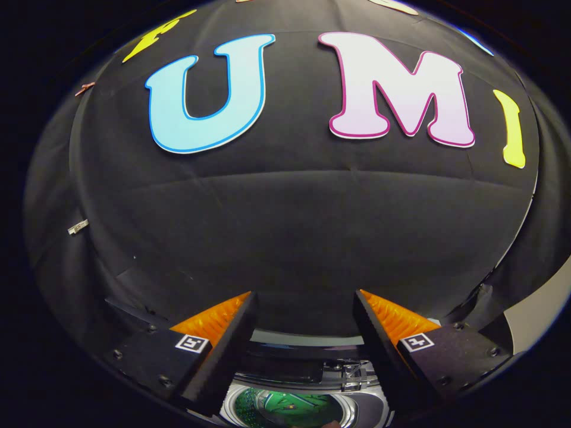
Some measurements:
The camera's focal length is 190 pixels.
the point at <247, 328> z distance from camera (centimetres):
11.0
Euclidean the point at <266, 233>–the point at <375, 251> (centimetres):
26.3
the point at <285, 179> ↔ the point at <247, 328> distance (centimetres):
30.5
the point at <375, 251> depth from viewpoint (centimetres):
42.5
